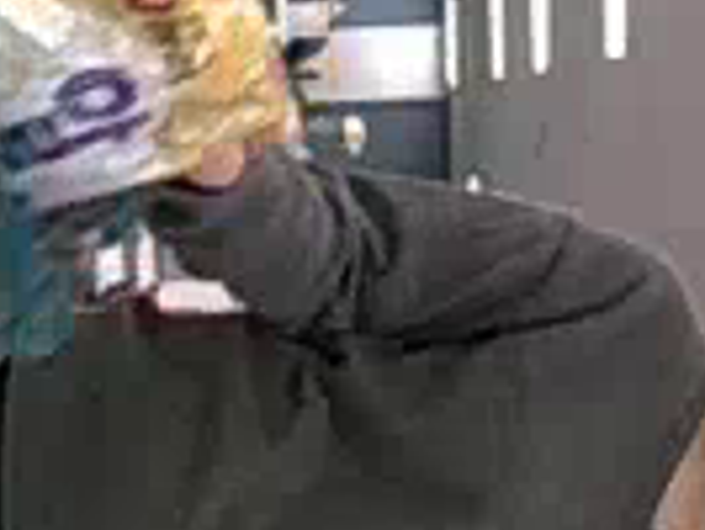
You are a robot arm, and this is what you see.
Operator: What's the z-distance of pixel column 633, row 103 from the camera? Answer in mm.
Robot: 6191 millimeters or so.
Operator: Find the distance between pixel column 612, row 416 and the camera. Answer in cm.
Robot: Depth: 87.1 centimeters.
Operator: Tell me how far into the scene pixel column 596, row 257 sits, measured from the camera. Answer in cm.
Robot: The camera is 88.3 centimeters from pixel column 596, row 257.
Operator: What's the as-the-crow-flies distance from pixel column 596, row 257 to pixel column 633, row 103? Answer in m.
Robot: ~5.543 meters
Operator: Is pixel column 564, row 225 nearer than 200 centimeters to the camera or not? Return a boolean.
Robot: true
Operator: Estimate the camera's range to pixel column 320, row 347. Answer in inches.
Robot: Estimated at 34.8 inches.
